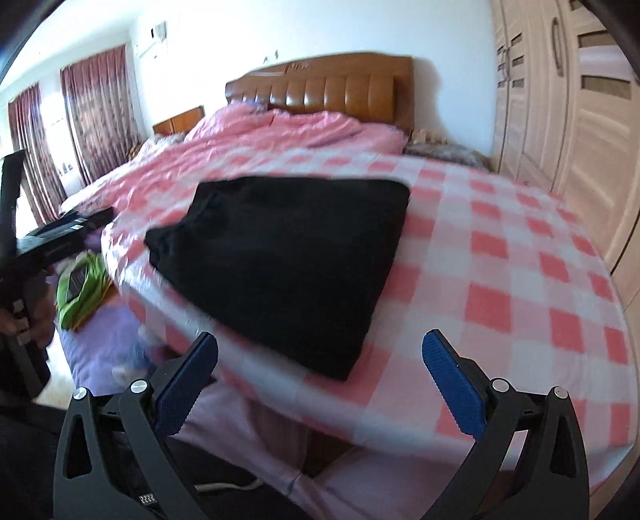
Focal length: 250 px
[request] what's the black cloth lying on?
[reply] a red and white checkered sheet
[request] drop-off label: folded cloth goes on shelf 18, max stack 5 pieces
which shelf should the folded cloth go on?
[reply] shelf 18
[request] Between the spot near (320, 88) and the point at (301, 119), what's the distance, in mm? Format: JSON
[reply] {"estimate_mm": 417}
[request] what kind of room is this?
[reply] a bedroom
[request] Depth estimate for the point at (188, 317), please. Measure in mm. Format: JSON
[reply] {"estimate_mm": 251}
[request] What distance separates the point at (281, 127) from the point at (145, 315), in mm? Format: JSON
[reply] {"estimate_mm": 1400}
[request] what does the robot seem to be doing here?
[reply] it looks like it's folding or spreading out a piece of cloth.
